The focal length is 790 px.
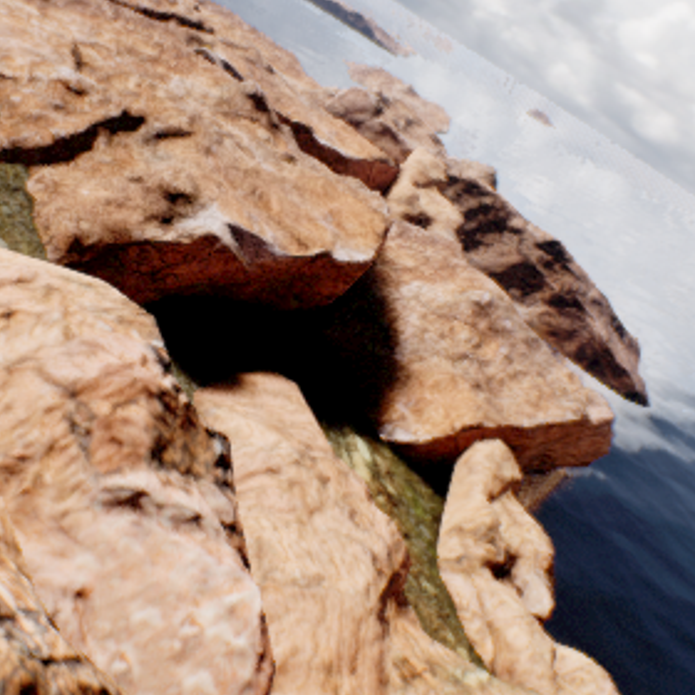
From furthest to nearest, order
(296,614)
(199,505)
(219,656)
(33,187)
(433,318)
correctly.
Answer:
(433,318)
(33,187)
(296,614)
(199,505)
(219,656)

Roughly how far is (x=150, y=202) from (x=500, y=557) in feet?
93.5

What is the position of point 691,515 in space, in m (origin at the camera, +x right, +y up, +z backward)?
(31.89, -15.11, -82.47)

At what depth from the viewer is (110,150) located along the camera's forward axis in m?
44.8

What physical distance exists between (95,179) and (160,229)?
18.9 feet

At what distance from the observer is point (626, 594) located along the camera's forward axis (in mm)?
63000

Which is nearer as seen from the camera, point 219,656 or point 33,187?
point 219,656

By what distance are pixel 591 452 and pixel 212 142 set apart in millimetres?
39627

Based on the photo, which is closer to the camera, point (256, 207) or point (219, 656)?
point (219, 656)

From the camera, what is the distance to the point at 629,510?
7491 centimetres

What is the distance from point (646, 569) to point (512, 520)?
20371 mm

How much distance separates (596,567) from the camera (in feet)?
209

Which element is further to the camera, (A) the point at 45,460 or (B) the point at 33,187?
(B) the point at 33,187

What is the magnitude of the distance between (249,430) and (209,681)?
15930 millimetres

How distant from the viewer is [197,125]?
5067 cm

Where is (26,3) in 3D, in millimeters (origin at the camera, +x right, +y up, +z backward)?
(-23418, 25106, -52946)

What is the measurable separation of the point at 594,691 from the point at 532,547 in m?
8.09

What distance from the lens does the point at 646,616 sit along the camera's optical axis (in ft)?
204

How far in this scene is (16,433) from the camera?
74.7 ft

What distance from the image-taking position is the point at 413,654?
33.9 m

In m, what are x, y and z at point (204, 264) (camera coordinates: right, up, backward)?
(-7.54, 4.47, -40.51)

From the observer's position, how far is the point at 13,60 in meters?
44.5

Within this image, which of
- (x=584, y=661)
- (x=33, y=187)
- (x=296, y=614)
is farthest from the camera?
(x=584, y=661)
